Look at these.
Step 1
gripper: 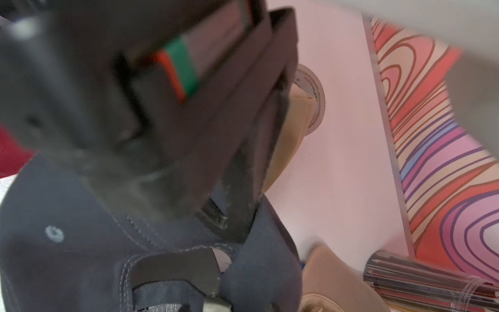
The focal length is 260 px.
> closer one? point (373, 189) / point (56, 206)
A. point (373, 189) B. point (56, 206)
B. point (56, 206)
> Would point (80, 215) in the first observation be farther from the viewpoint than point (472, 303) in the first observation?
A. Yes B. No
B. No
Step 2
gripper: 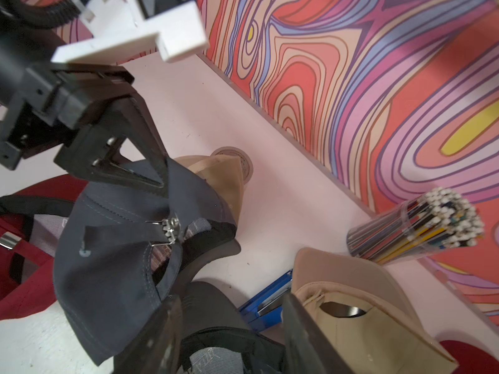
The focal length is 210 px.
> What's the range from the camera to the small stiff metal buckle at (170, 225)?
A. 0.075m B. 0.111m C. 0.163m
C. 0.163m
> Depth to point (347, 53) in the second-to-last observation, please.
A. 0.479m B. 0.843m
A. 0.479m
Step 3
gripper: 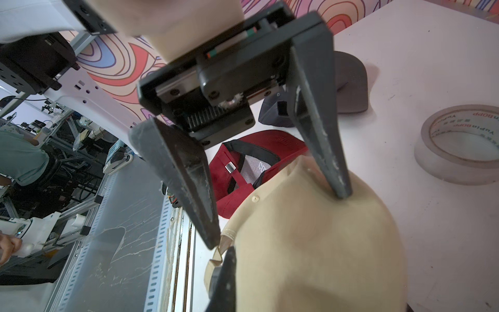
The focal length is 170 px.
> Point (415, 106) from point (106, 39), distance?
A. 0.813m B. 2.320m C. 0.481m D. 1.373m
A. 0.813m
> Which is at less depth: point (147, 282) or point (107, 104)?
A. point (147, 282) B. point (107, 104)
B. point (107, 104)
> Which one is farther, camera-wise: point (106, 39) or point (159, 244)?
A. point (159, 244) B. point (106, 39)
B. point (106, 39)
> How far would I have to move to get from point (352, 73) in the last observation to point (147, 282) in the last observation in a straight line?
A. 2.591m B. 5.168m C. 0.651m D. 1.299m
C. 0.651m
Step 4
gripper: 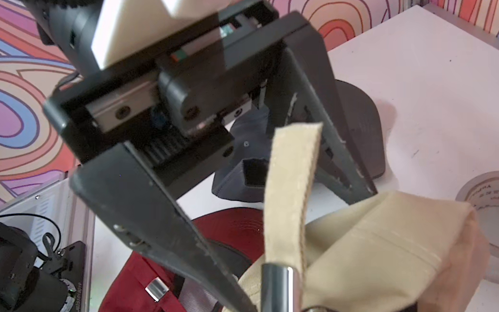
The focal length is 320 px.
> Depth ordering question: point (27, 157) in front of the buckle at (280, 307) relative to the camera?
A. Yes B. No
B. No
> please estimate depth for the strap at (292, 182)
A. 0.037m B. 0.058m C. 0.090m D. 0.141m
C. 0.090m
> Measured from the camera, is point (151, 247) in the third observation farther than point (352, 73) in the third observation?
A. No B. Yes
B. Yes
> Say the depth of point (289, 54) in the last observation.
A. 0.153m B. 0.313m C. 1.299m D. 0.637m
A. 0.153m
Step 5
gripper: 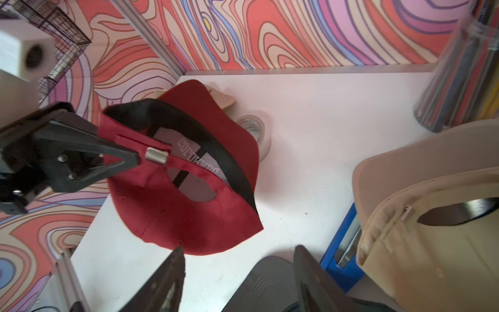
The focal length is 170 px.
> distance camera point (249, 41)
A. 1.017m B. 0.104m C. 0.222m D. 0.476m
D. 0.476m
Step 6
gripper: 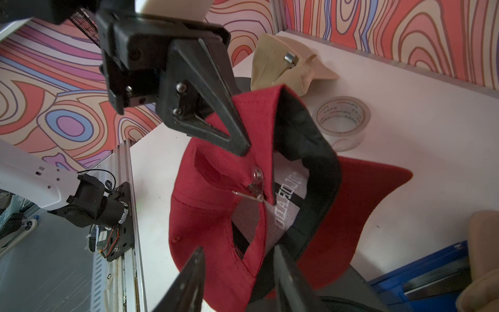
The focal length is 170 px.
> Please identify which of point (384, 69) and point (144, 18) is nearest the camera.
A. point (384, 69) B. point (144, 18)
B. point (144, 18)
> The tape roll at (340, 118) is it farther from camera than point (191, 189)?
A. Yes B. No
A. Yes
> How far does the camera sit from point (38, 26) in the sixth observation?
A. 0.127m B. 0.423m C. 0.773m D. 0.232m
B. 0.423m
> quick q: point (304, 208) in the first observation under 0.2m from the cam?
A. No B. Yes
A. No
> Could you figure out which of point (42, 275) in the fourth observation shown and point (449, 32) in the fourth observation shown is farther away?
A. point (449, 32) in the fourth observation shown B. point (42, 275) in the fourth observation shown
A. point (449, 32) in the fourth observation shown
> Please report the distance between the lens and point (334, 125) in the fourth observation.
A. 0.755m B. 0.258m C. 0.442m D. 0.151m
D. 0.151m
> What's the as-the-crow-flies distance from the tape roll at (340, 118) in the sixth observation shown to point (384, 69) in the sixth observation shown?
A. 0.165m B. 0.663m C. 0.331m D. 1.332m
A. 0.165m
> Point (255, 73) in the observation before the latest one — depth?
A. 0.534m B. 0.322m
A. 0.534m
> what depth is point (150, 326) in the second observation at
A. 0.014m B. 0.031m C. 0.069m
C. 0.069m
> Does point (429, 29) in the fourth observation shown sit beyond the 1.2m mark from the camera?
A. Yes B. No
B. No
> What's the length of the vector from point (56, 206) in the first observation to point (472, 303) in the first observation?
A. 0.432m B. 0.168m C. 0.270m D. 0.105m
A. 0.432m
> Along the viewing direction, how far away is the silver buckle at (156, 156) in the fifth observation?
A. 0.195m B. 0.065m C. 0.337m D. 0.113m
A. 0.195m
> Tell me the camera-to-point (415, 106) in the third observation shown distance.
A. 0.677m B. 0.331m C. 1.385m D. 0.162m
B. 0.331m
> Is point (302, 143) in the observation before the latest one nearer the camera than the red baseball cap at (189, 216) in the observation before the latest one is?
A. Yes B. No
B. No
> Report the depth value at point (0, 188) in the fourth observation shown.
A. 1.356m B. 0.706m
B. 0.706m
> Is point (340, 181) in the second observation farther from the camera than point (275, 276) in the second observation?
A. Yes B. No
A. Yes
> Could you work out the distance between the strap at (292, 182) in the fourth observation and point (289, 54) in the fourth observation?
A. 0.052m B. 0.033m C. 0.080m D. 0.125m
C. 0.080m
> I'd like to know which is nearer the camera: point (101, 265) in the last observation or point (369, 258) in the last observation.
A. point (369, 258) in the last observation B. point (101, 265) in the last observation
A. point (369, 258) in the last observation
